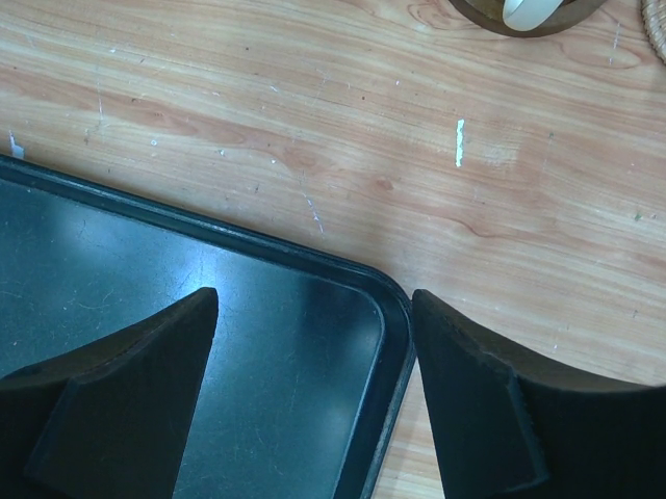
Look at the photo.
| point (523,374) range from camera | 7.3cm. |
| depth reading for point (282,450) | 23.2cm. |
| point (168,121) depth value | 22.8cm. |
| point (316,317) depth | 22.9cm. |
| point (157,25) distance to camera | 22.6cm. |
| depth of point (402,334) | 21.4cm. |
